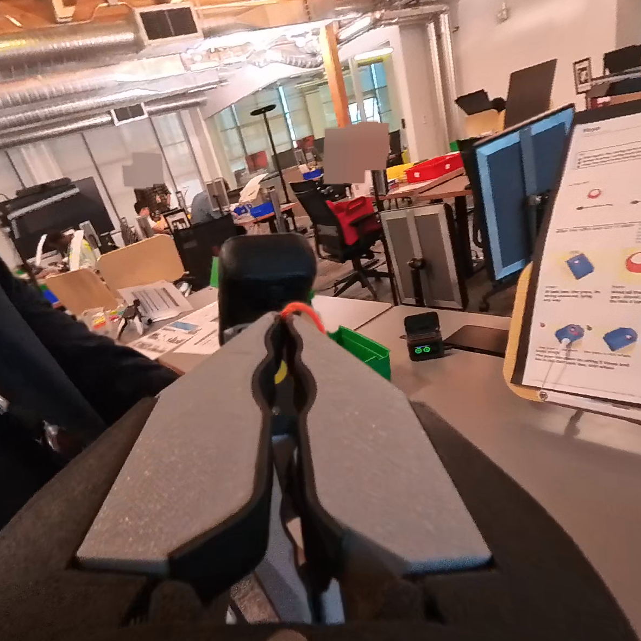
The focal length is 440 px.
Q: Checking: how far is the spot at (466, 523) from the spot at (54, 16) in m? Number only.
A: 6.281
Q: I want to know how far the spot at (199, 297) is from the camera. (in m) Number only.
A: 2.094
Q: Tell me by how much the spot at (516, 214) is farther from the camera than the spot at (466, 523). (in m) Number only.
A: 0.995
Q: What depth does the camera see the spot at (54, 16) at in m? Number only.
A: 4.682
